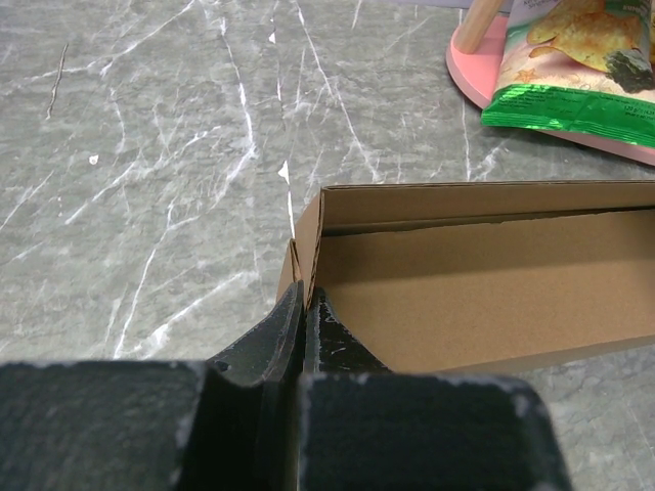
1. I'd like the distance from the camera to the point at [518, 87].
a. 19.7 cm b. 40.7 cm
b
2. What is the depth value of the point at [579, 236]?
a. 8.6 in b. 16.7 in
a
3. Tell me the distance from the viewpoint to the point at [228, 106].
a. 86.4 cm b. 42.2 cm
b
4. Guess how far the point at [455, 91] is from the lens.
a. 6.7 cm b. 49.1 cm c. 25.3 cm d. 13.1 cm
b
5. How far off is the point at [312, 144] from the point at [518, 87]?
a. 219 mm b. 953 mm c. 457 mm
a
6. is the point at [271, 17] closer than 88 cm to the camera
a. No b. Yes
b
